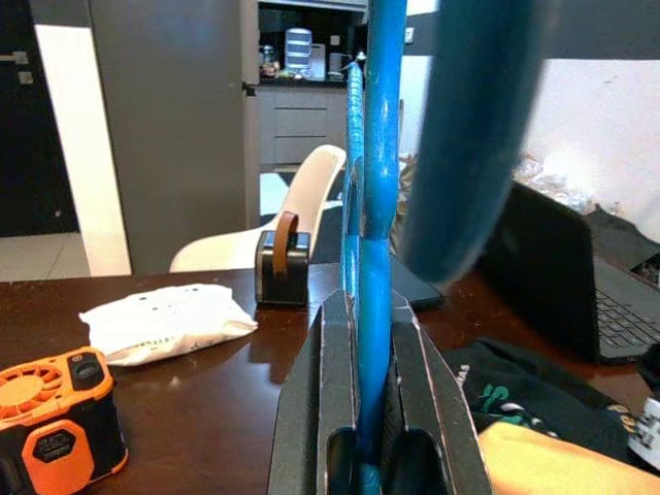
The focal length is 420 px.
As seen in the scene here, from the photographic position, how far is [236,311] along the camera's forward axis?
1.597 ft

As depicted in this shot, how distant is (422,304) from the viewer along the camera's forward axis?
56.2 cm

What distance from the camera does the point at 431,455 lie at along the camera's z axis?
2.55 inches

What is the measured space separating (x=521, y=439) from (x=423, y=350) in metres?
0.21

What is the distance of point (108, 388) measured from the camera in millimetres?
288

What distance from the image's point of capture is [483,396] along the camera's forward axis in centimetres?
36.0

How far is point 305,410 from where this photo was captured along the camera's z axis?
0.07 m

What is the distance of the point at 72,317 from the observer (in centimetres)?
48.8

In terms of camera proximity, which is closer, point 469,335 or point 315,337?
point 315,337

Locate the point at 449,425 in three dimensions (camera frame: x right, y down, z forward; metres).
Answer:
(0.019, 0.029, 0.067)

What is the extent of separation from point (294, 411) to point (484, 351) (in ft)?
1.36

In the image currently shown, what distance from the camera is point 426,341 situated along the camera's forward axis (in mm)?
83

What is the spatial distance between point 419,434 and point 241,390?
36.4 centimetres

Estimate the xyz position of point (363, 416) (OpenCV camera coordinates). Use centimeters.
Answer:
(0.5, 3.1, 7.7)

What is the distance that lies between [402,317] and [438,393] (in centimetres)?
2.0

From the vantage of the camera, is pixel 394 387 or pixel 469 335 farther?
pixel 469 335

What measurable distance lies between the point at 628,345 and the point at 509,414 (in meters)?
0.27

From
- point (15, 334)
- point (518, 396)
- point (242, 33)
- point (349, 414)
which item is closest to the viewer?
point (349, 414)

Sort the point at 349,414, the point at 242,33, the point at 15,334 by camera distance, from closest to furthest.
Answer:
the point at 349,414 < the point at 15,334 < the point at 242,33

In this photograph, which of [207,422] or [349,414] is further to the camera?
[207,422]

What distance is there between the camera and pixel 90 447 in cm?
28.4

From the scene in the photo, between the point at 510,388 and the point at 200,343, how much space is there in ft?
1.00

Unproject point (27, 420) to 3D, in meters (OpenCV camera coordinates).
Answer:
(-0.184, 0.106, 0.252)
